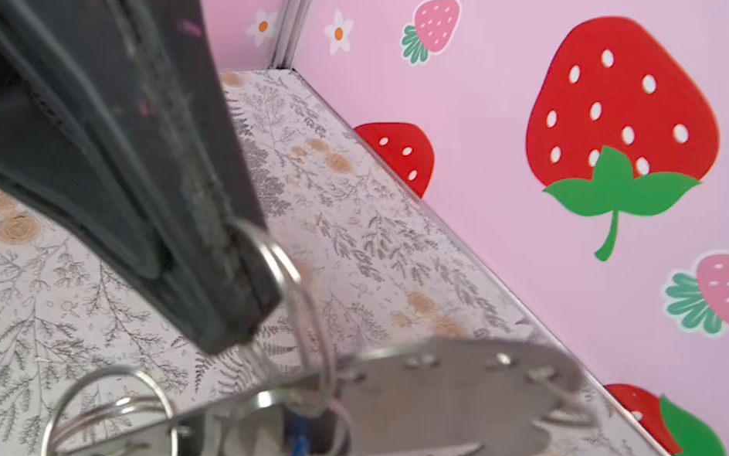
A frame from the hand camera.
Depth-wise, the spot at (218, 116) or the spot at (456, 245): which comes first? the spot at (218, 116)
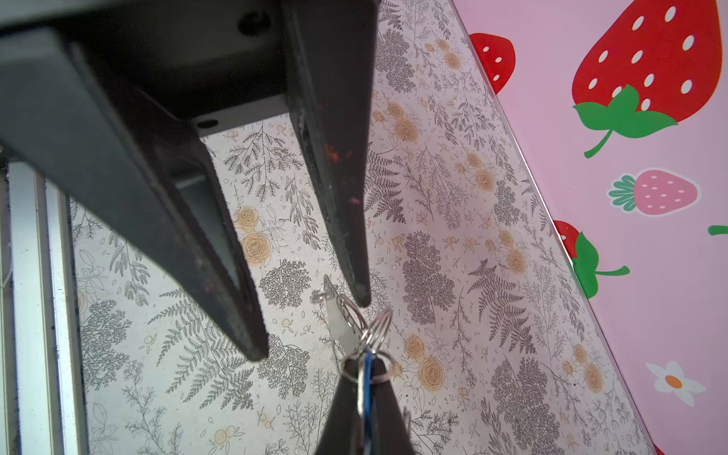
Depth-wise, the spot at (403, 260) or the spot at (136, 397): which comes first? the spot at (136, 397)
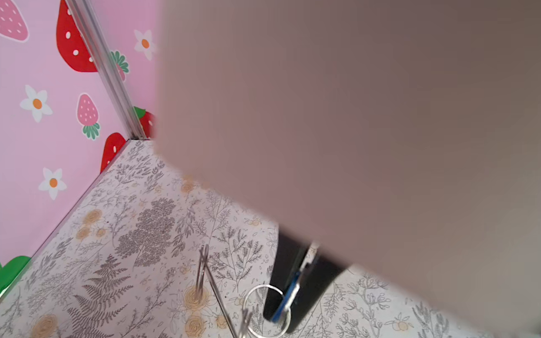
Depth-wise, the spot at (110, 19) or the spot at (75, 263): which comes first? the spot at (75, 263)
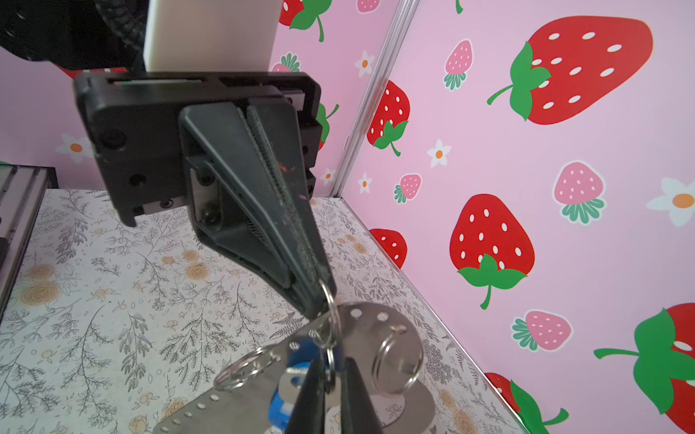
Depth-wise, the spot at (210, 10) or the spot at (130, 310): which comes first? the spot at (210, 10)
